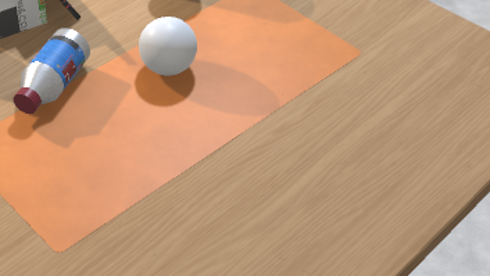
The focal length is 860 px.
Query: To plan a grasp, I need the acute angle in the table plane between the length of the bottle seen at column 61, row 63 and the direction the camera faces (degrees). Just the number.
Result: 16
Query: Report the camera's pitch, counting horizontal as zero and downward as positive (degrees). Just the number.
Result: 46
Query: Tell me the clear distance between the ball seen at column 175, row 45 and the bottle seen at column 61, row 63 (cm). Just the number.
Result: 6.1
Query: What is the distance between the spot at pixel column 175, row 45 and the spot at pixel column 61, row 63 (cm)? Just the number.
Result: 13.6
